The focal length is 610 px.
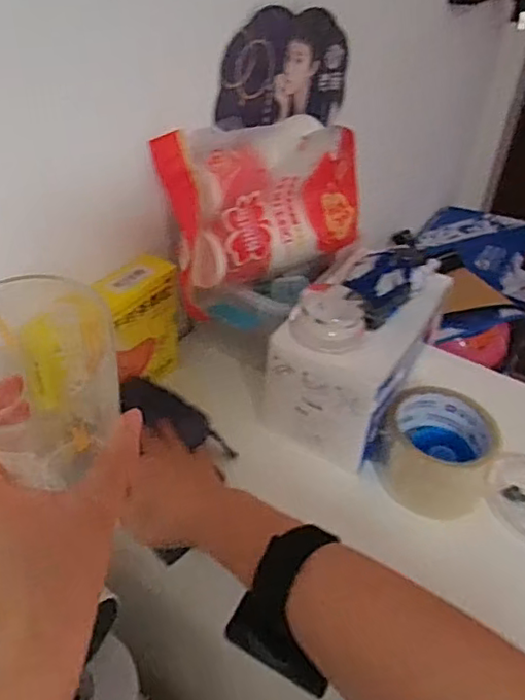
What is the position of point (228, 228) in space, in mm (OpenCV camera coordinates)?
(-30, -107, 524)

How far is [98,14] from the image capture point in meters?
0.815

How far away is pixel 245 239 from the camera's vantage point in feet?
1.756

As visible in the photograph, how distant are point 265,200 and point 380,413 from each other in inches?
8.33

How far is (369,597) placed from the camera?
333mm

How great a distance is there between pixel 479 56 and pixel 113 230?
3.622ft

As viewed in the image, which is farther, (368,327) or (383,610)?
(368,327)

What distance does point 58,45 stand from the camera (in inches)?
32.11

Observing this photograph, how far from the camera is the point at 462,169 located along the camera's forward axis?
170.4 cm

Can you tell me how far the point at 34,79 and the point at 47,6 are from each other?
10.0 cm

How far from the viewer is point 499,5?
138.0cm

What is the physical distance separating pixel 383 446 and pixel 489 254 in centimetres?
94.5

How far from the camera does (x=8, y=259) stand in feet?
2.772

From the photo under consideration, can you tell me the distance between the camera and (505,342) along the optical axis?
111.9 cm

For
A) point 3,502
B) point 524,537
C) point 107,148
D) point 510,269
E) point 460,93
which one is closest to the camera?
point 3,502

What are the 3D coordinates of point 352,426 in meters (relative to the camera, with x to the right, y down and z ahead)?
(0.072, 0.059, 0.510)

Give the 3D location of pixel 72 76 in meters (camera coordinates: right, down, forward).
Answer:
(-0.275, -0.396, 0.839)

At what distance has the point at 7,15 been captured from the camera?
0.773 m

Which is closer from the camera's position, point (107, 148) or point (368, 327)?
point (368, 327)

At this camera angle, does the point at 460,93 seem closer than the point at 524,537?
No

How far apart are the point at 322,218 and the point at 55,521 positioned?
16.84 inches

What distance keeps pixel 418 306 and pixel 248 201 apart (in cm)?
18.2

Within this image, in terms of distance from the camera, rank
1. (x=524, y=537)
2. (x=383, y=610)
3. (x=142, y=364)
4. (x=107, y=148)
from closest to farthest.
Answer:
(x=383, y=610)
(x=524, y=537)
(x=142, y=364)
(x=107, y=148)
